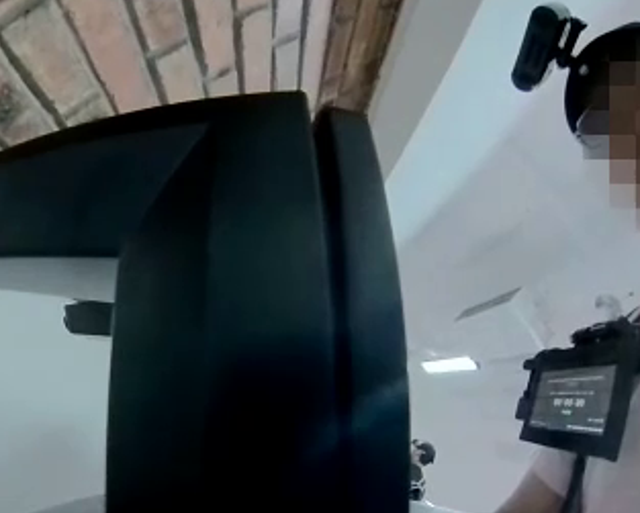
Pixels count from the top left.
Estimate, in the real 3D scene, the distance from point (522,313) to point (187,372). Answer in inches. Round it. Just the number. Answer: 120
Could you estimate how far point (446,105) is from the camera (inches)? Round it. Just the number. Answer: 25
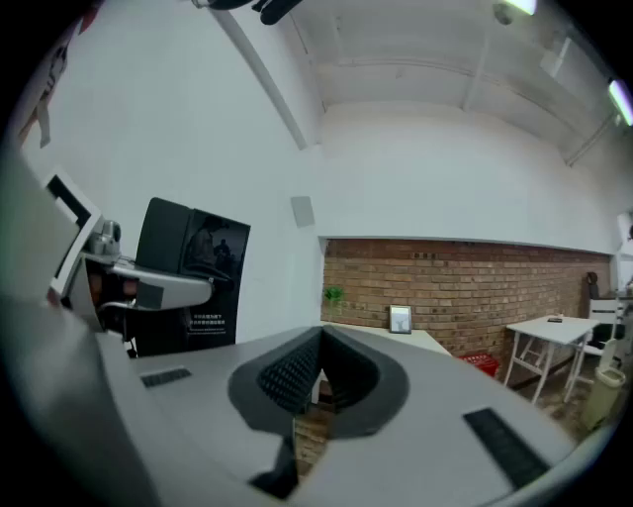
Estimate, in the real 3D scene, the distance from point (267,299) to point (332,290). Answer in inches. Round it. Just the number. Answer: 19
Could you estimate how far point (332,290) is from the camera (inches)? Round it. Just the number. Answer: 42
